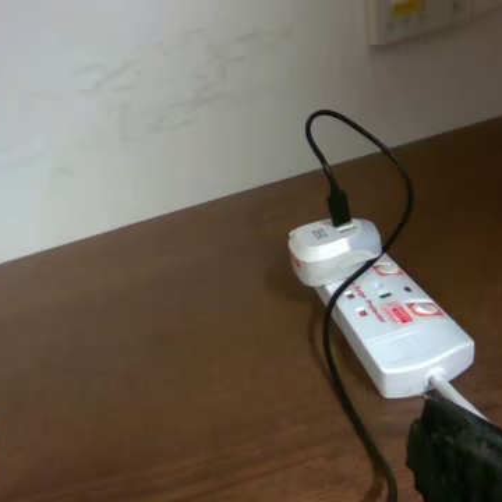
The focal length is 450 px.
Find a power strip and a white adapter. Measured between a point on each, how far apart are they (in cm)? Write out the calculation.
Power strip: at (413, 347), depth ≈ 28.7 cm
White adapter: at (329, 250), depth ≈ 35.3 cm
Gap across the image ≈ 7.1 cm
Depth gap = 35.3 − 28.7 = 6.6 cm
Straight-line distance = √(gap across the image² + depth gap²) = √(7.1² + 6.6²) = 9.7 cm
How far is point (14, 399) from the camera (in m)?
0.379
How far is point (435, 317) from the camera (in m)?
0.306
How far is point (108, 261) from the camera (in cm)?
55.1
